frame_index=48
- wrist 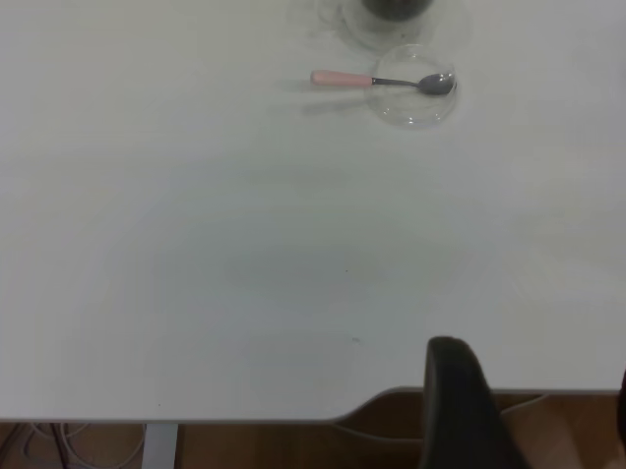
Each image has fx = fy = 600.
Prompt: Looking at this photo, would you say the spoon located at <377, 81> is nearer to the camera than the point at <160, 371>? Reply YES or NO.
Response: NO

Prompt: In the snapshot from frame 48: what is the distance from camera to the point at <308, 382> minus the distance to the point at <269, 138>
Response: approximately -9.0 cm

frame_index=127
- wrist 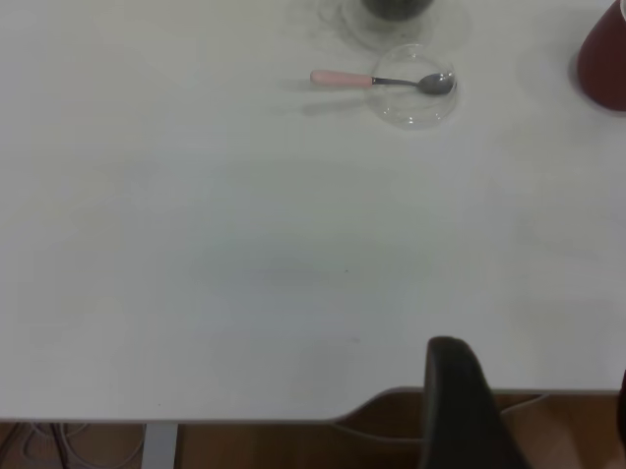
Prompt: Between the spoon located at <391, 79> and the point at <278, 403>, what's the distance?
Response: approximately 31.9 cm

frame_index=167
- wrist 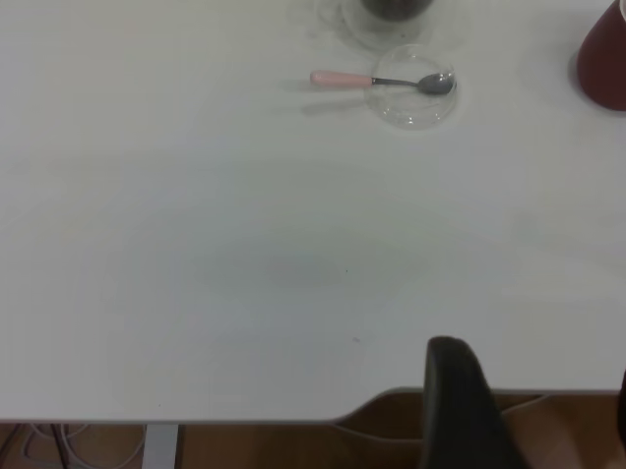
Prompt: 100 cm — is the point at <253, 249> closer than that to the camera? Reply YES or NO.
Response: YES

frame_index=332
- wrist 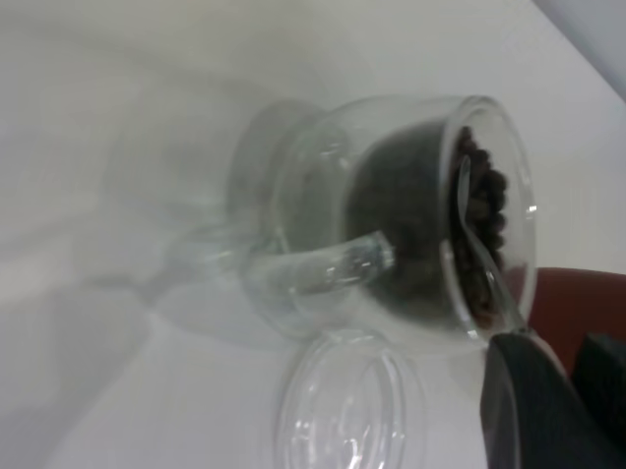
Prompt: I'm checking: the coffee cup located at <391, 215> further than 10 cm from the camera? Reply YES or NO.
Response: YES

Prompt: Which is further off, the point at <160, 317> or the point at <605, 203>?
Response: the point at <605, 203>

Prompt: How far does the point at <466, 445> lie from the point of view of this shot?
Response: approximately 37.8 cm

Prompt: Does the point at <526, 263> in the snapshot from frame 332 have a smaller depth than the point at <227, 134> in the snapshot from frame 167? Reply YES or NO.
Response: YES

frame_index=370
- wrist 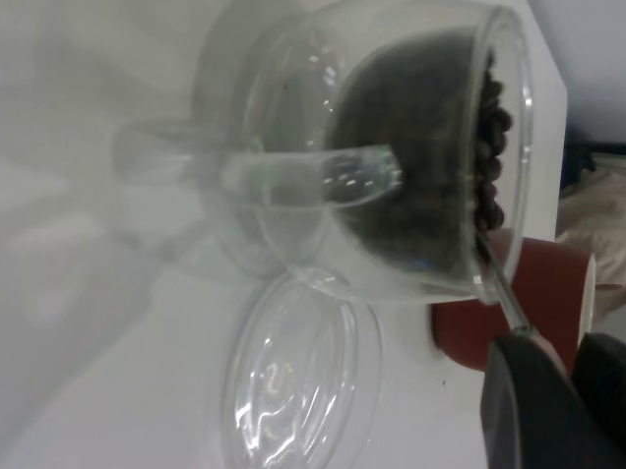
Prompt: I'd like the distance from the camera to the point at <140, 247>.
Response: approximately 16.9 cm

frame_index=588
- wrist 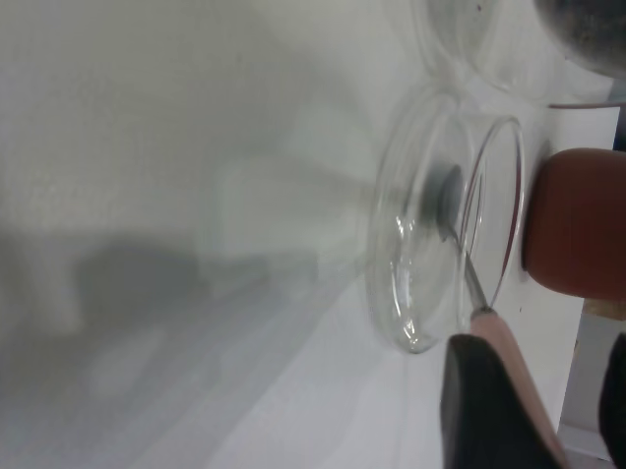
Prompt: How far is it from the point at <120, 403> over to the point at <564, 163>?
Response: approximately 32.4 cm

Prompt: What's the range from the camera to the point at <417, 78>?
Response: approximately 19.5 cm

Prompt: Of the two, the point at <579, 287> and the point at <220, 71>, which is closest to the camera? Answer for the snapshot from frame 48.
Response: the point at <579, 287>

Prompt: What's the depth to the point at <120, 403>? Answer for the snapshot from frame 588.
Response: approximately 10.9 cm

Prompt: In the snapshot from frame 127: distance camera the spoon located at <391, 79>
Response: approximately 58.0 cm

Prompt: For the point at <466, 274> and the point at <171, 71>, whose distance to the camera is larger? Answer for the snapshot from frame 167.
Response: the point at <171, 71>

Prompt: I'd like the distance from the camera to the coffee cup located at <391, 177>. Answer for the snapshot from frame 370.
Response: approximately 16.4 cm

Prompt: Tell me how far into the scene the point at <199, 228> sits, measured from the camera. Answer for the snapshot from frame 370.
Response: approximately 19.0 cm

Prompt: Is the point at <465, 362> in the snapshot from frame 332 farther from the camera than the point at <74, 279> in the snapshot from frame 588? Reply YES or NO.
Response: YES

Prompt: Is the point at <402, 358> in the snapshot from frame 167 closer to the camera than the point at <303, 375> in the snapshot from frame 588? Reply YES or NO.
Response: NO

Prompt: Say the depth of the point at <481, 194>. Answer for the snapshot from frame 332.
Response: approximately 22.3 cm

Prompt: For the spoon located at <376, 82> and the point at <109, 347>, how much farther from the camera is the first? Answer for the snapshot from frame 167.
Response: approximately 11.3 cm

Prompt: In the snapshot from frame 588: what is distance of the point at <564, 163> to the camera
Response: approximately 36.4 cm

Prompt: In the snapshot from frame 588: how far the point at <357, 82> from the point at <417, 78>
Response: approximately 4.1 cm

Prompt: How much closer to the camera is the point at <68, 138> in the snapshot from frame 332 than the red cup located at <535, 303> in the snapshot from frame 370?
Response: 17.8 cm

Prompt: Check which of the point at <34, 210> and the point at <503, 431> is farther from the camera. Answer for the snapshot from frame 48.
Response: the point at <34, 210>

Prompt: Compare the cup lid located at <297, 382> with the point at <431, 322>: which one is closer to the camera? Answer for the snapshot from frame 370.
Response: the cup lid located at <297, 382>

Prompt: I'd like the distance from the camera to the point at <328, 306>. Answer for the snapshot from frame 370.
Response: approximately 26.9 cm

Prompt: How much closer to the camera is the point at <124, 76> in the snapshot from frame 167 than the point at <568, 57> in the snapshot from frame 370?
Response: 19.9 cm

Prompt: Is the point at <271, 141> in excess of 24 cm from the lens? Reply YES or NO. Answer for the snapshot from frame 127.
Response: YES

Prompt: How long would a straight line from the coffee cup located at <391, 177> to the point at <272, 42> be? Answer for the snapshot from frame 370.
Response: approximately 8.2 cm

